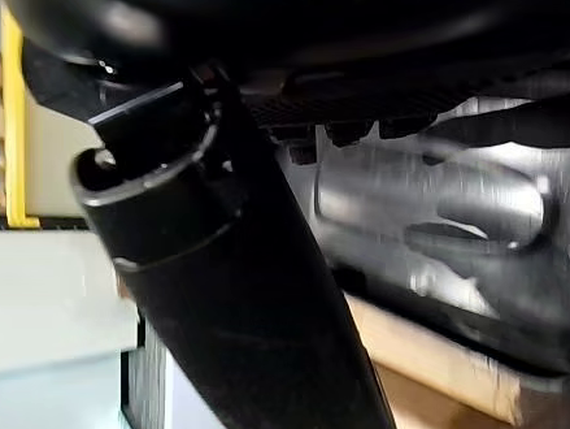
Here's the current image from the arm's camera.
Is the point at (296, 325) further away from the camera than the point at (507, 165)? (Y/N) N
From the camera's point of view, is the point at (505, 408) or the point at (222, 325) farther away? The point at (505, 408)
Identify the one closer to the camera: the point at (474, 254) or the point at (191, 373). The point at (191, 373)
What is the distance between the point at (191, 373) and the point at (505, 408), measured point to point (millimetres)? 196 millimetres
what is distance of the point at (249, 104) to the camera
[millimetres] 77 millimetres
The point at (222, 325) to the point at (249, 104), how far (millimetres)? 42 millimetres
